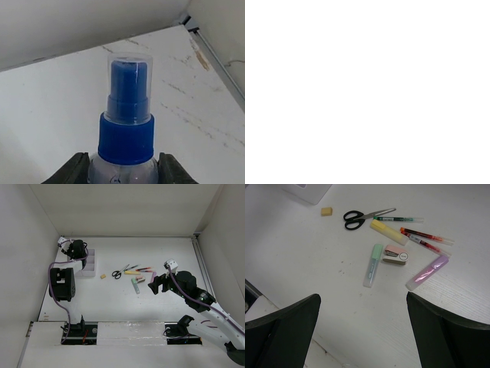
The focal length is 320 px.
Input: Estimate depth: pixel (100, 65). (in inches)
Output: around 13.8 inches
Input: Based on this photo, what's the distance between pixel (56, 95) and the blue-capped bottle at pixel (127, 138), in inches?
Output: around 8.1 inches
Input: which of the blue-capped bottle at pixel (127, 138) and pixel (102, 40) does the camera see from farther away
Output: pixel (102, 40)
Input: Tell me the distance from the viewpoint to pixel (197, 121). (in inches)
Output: around 13.9 inches
